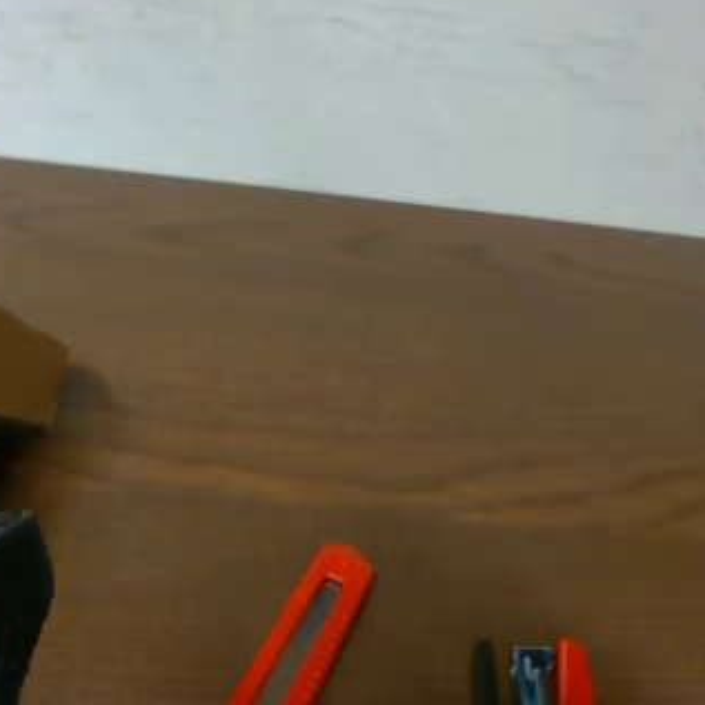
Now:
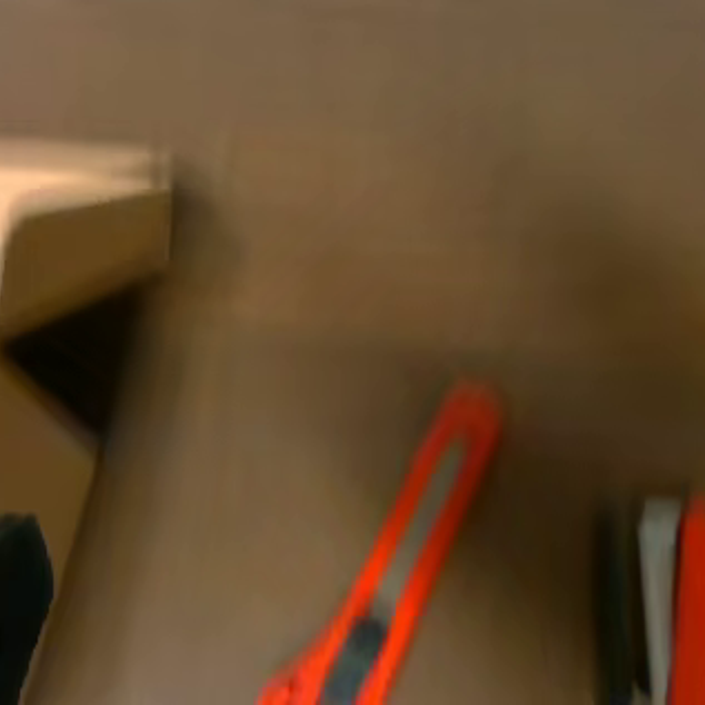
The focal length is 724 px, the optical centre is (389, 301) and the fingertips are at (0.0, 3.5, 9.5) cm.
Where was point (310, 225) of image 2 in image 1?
[195, 402]
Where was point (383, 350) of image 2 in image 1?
[256, 509]
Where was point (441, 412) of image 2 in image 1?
[313, 563]
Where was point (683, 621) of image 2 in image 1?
out of view
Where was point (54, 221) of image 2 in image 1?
out of view
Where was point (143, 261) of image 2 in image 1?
[31, 406]
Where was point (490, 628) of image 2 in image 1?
out of view
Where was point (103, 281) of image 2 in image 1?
out of view
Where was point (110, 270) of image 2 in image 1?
out of view
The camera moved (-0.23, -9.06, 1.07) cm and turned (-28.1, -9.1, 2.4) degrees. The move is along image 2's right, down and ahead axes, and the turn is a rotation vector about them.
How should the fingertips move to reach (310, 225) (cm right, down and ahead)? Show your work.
In image 1: (195, 402)
Lens distortion: small
Without the rotation = (195, 402) rotated by (28.1, 9.1, -2.4) degrees = (306, 43)
Shift in y = 43 − 225 = -182 px
Pixels from centre = 43 − 301 = -258 px
Depth = (focal length × move down − pixels from centre × move ahead) ÷ shift = (724 × (-9.06) − (-258) × 1.07) ÷ (-182) = (-6559.44 − (-276.06)) ÷ (-182) = -6283.38 ÷ (-182) = 34.5 cm
Right of the camera = (x − centre x) × depth ÷ focal length = (310 − 389) × 34.5 ÷ 724 = -3.8 cm
Down from the camera = (y − centre y) × depth ÷ focal length = (225 − 301) × 34.5 ÷ 724 = -3.6 cm
From the fingertips = (right, down, depth) − fingertips = (-3.8, -3.6, 34.5) − (0.0, 3.5, 9.5) = (-3.8, -7.1, 25.0) cm
Would closing now pinch that exact spot? no
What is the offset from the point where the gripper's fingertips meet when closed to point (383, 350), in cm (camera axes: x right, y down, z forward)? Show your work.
In image 1: (256, 509)
Lens distortion: small
Without the rotation = (256, 509) rotated by (28.1, 9.1, -2.4) degrees = (377, 148)
Shift in y = 148 − 350 = -202 px
Pixels from centre = 148 − 301 = -153 px
Depth = (focal length × move down − pixels from centre × move ahead) ÷ shift = (724 × (-9.06) − (-153) × 1.07) ÷ (-202) = (-6559.44 − (-163.71)) ÷ (-202) = -6395.73 ÷ (-202) = 31.7 cm
Right of the camera = (x − centre x) × depth ÷ focal length = (383 − 389) × 31.7 ÷ 724 = -0.3 cm
Down from the camera = (y − centre y) × depth ÷ focal length = (350 − 301) × 31.7 ÷ 724 = 2.1 cm
From the fingertips = (right, down, depth) − fingertips = (-0.3, 2.1, 31.7) − (0.0, 3.5, 9.5) = (-0.3, -1.4, 22.2) cm
Would closing now pinch that exact spot? no
